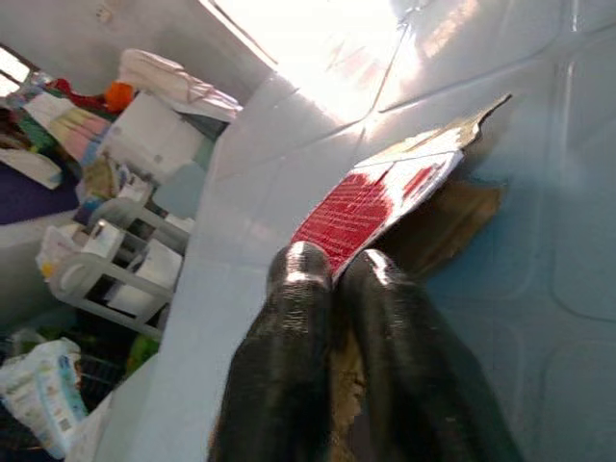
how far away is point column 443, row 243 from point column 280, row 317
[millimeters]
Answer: It comes to 66 mm.
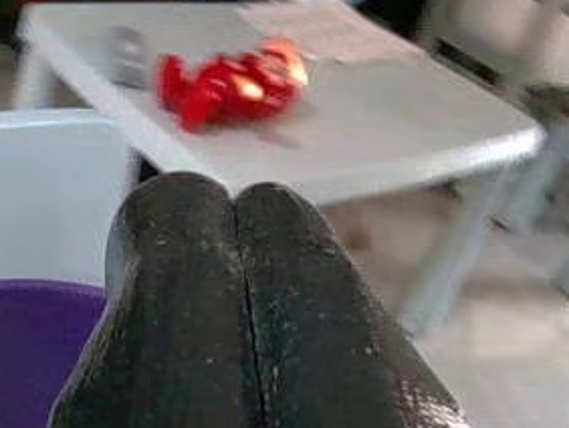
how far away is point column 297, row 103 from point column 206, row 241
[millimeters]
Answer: It comes to 1069 mm.
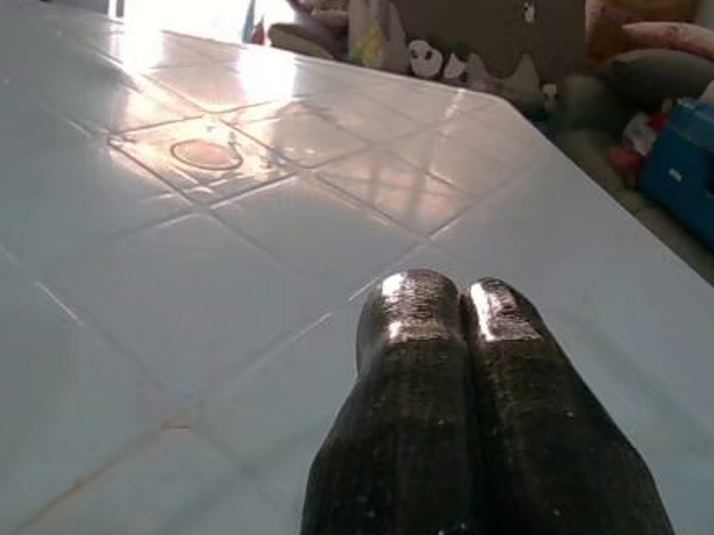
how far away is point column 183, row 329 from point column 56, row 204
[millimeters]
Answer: It comes to 120 mm.
